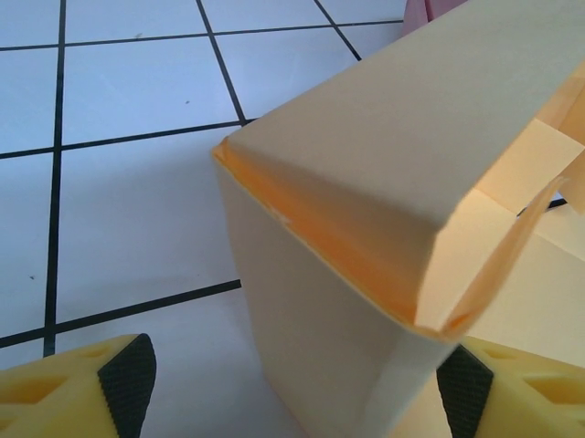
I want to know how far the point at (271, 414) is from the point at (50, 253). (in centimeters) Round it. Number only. 11
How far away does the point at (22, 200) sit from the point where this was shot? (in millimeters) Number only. 167
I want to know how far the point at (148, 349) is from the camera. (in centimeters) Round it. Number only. 9
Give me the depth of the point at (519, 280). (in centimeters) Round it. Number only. 17
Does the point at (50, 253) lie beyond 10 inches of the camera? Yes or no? no
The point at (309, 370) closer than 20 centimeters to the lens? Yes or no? yes
